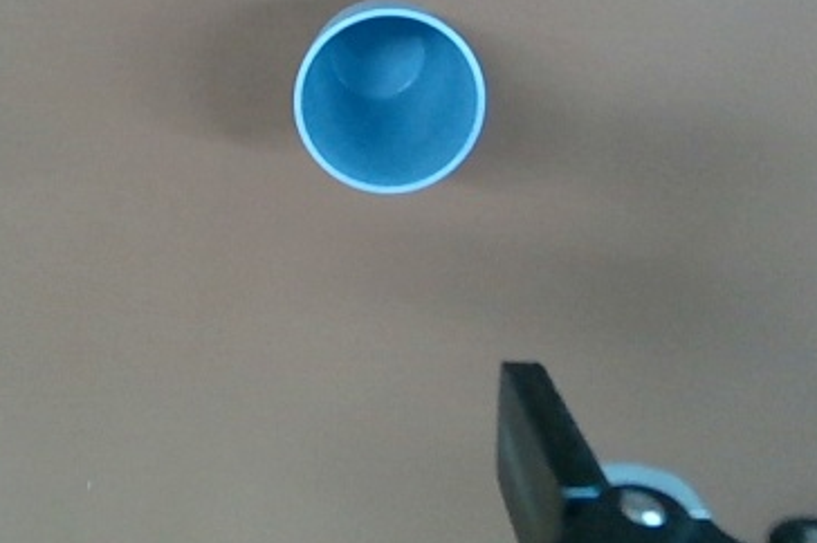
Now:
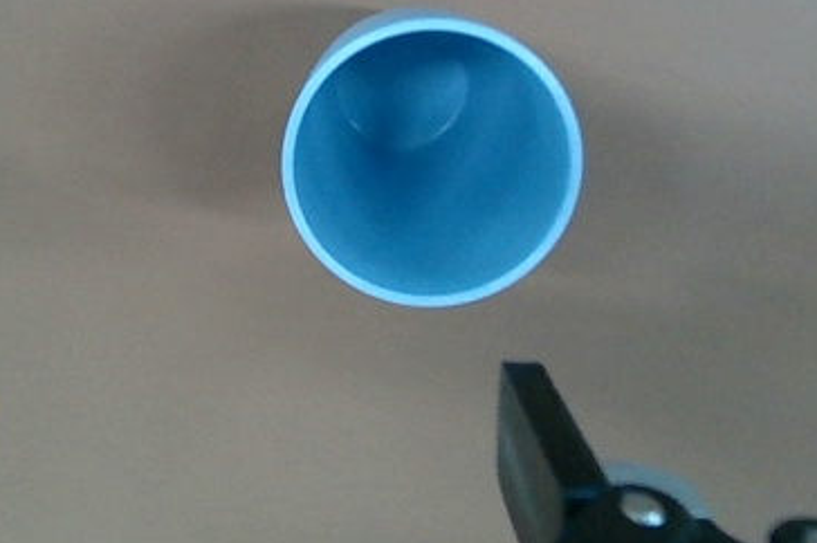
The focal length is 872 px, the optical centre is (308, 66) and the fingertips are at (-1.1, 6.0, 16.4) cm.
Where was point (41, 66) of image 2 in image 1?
[116, 36]
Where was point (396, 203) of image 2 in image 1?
[371, 135]
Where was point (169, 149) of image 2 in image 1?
[209, 99]
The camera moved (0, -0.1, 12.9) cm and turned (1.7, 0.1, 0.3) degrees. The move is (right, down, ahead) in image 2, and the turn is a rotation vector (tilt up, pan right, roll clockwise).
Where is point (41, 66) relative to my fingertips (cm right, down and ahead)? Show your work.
Same point in image 1: (116, 36)
Lens distortion: small
With the camera's turn undone = (116, 36) rotated by (-1.7, -0.1, -0.3) degrees = (114, 63)
Parallax in x = 114 - 41 = 73 px
Pixels from centre = 114 - 308 = -194 px
Depth = (focal length · move right - pixels from centre · move ahead) / parallax = (872 · 0 - (-194) · 12.9) / 73 = (0 - (-2502.6)) / 73 = 2502.6 / 73 = 34.3 cm
Right of the camera = (x - centre x) · depth / focal length = (41 - 308) · 34.3 / 872 = -10.5 cm
Down from the camera = (y - centre y) · depth / focal length = (66 - 66) · 34.3 / 872 = 0.0 cm
Offset = (right, down, depth) - fingertips = (-10.5, 0.0, 34.3) - (-1.1, 6.0, 16.4) = (-9.4, -6.0, 17.9) cm
Between the fingers? no
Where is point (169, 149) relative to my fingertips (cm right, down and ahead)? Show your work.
Same point in image 1: (209, 99)
Lens distortion: small
With the camera's turn undone = (209, 99) rotated by (-1.7, -0.1, -0.3) degrees = (208, 125)
Parallax in x = 208 - 169 = 39 px
Pixels from centre = 208 - 308 = -100 px
Depth = (focal length · move right - pixels from centre · move ahead) / parallax = (872 · 0 - (-100) · 12.9) / 39 = (0 - (-1290)) / 39 = 1290 / 39 = 33.1 cm
Right of the camera = (x - centre x) · depth / focal length = (169 - 308) · 33.1 / 872 = -5.3 cm
Down from the camera = (y - centre y) · depth / focal length = (149 - 66) · 33.1 / 872 = 3.2 cm
Offset = (right, down, depth) - fingertips = (-5.3, 3.2, 33.1) - (-1.1, 6.0, 16.4) = (-4.2, -2.8, 16.7) cm
Between the fingers? no
